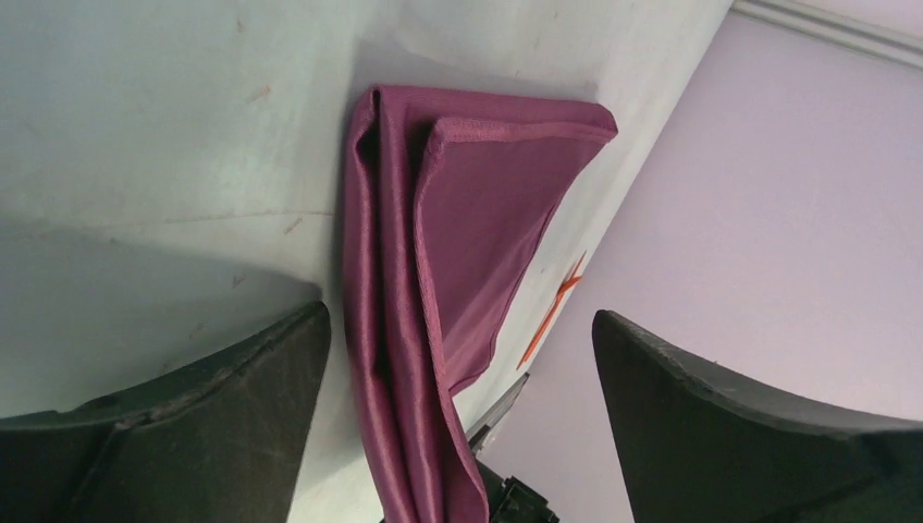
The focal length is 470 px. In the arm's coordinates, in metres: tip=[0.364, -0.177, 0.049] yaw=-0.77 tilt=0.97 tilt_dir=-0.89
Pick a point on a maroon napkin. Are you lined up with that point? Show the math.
Maroon napkin: at (466, 160)
Where the gripper would land, going straight down: (363, 261)
Offset right in the picture ≈ 0.050 m
Offset up in the picture ≈ 0.013 m
Picture right, in the arm's axes = (cos(yaw), sin(yaw)) = (cos(-0.77), sin(-0.77)) = (0.718, -0.696)
Picture up, in the arm's axes = (-sin(yaw), cos(yaw)) = (0.696, 0.718)
Move = offset right * picture right + offset up * picture up = 0.050 * (0.718, -0.696) + 0.013 * (0.696, 0.718) = (0.045, -0.025) m
Goal = tip + move = (0.364, -0.177) + (0.045, -0.025) = (0.409, -0.202) m
Distance to move = sqrt(0.045^2 + (-0.025)^2) = 0.051 m
Lined up (within 0.02 m)? 0.051 >= 0.02, so no
